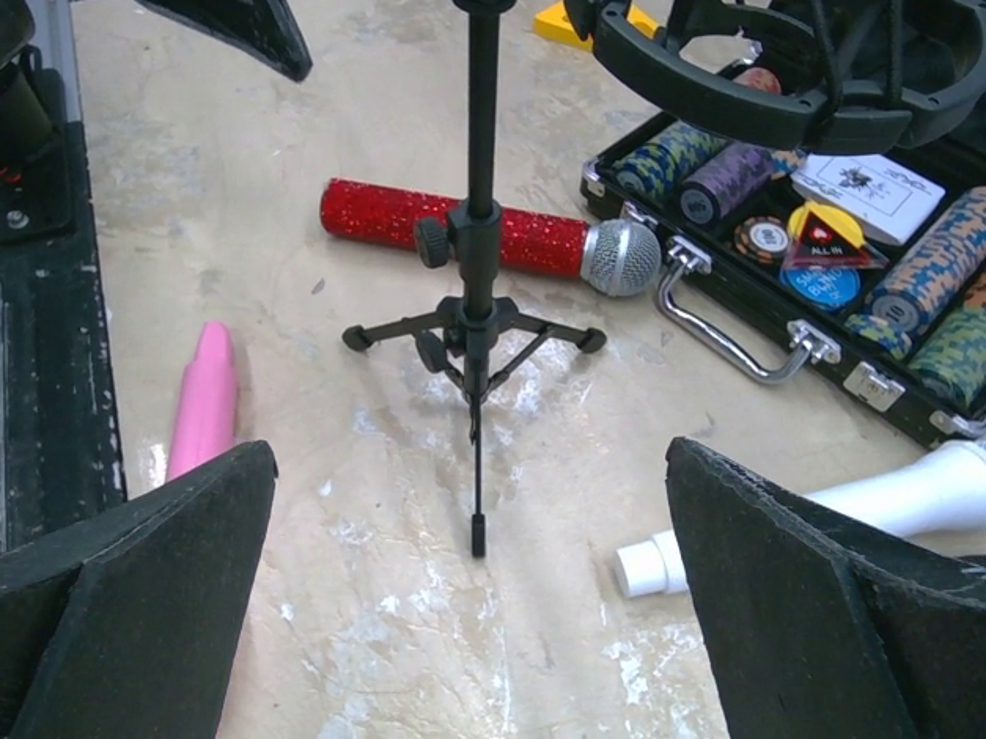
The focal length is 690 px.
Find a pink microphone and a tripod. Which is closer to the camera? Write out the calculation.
Pink microphone: pixel (208, 395), depth ~ 39.1 cm
Tripod: pixel (472, 316), depth ~ 33.5 cm
Comparison: 33.5 < 39.1
Closer to the camera: tripod
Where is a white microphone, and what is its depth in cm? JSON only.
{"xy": [972, 485], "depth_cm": 35.2}
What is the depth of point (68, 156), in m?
0.532
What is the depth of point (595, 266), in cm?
44.0
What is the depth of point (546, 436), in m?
0.413
